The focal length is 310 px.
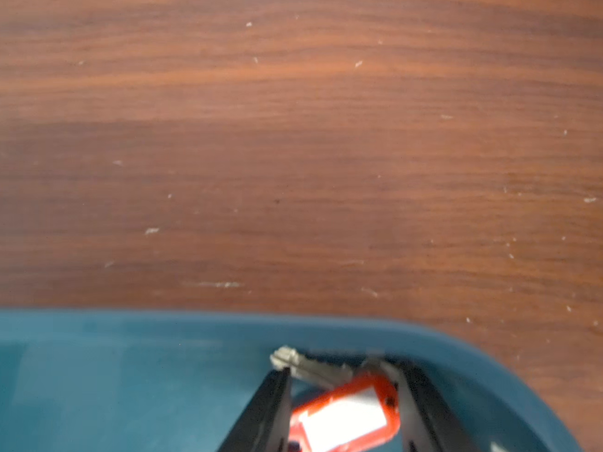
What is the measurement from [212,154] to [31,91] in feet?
0.295

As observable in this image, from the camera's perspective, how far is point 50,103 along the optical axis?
15.3cm

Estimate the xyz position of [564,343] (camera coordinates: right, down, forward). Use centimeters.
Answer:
(11.0, 4.6, 12.1)

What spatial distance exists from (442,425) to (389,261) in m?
0.071

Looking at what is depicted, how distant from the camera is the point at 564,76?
0.137 m

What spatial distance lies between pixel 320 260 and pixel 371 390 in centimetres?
5.0

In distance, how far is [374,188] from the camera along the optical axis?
137mm

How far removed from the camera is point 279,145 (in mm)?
143

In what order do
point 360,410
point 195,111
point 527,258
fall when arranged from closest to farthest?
point 360,410 < point 527,258 < point 195,111

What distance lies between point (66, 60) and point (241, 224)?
114mm

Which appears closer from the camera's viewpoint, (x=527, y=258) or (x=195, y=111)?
(x=527, y=258)

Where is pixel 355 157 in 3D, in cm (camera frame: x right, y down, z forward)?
(2.6, -3.0, 13.9)

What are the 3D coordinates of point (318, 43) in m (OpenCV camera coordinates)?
(0.009, -0.084, 0.149)

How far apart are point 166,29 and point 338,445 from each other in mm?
185

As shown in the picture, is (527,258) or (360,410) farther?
(527,258)

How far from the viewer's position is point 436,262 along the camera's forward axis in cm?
13.0

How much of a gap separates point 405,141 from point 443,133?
0.019 metres

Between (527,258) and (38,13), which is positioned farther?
(38,13)

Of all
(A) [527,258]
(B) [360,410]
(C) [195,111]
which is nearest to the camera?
(B) [360,410]

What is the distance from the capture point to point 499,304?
0.412 ft

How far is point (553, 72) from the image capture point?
13.8 cm

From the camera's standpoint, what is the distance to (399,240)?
133 mm

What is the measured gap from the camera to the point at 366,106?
14.2 centimetres
